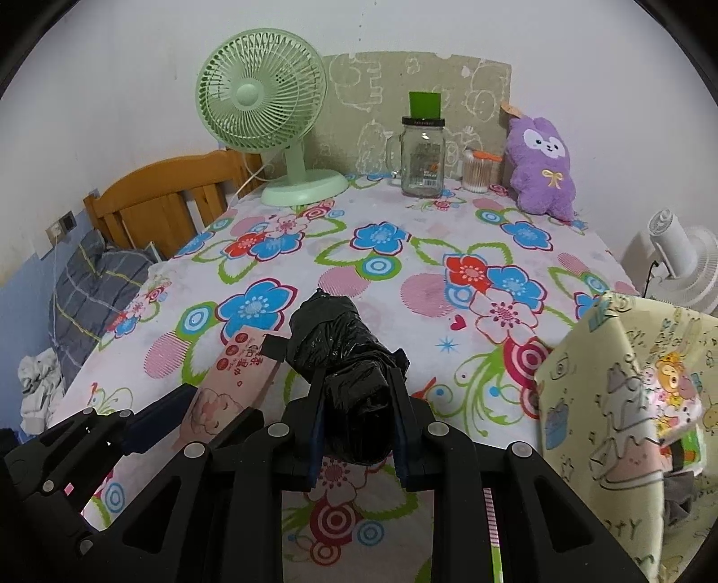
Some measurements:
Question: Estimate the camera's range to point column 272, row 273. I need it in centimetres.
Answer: Somewhere near 30.6 centimetres.

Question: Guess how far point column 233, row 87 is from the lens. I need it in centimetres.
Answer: Depth: 27.2 centimetres.

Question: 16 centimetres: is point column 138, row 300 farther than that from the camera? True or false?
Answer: true

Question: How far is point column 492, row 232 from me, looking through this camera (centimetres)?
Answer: It's 34.6 centimetres away.

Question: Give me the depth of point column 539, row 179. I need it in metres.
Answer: That's 0.361 metres.

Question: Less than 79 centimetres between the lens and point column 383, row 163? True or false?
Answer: true

